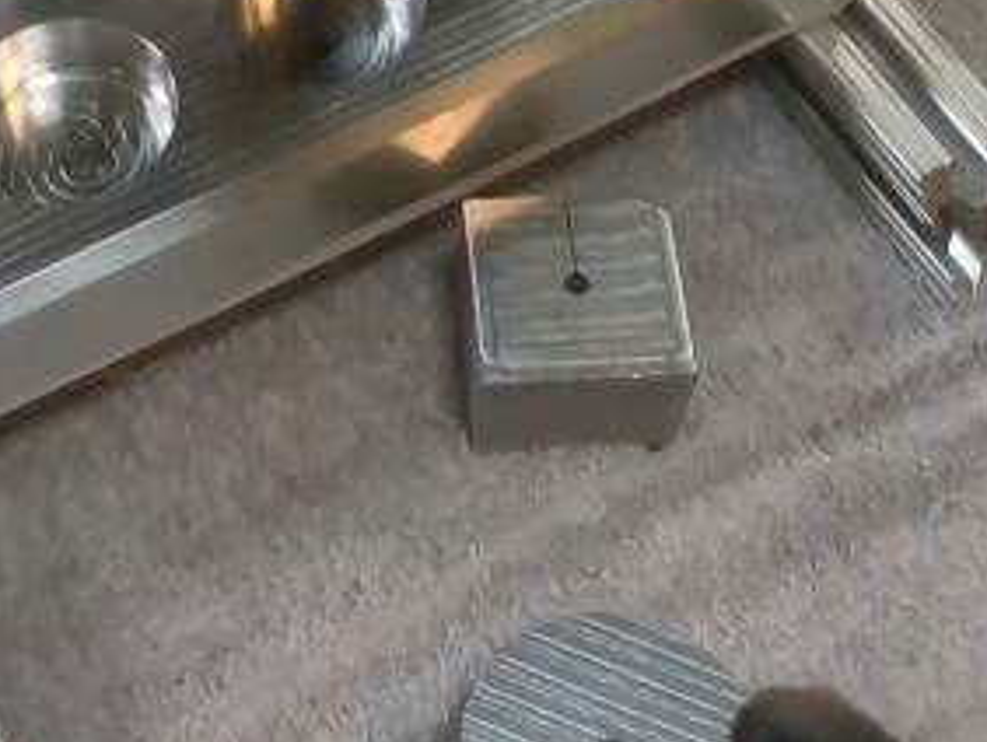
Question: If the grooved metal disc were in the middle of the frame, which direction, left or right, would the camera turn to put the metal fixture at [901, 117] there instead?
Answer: right

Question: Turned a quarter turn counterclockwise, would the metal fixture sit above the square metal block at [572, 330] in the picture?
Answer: yes

